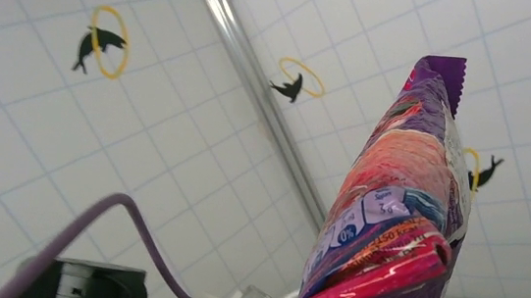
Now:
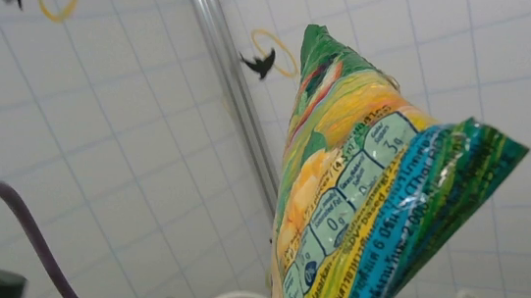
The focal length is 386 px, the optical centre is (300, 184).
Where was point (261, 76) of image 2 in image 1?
[292, 100]
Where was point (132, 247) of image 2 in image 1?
[193, 267]
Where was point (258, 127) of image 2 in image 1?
[294, 146]
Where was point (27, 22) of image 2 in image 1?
[91, 83]
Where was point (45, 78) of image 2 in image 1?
[109, 129]
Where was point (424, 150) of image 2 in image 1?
moved
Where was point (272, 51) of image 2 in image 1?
[299, 75]
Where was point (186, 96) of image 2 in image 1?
[227, 126]
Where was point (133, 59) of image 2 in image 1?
[178, 100]
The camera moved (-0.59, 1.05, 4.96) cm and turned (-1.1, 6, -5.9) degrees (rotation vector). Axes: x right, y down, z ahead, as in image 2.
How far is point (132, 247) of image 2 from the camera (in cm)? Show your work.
In image 1: (193, 267)
Lens distortion: small
With the camera's turn undone = (193, 267) rotated by (1.1, -6, 5.9) degrees = (141, 248)
Disparity in x = 141 - 132 = 9 px, too small to triangulate
Depth ≈ 57.9 cm
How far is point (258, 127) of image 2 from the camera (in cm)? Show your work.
In image 1: (294, 146)
Lens distortion: small
With the camera's turn undone = (294, 146) rotated by (1.1, -6, 5.9) degrees = (258, 136)
Disparity in y = 136 - 127 = 9 px, too small to triangulate
Depth ≈ 74.9 cm
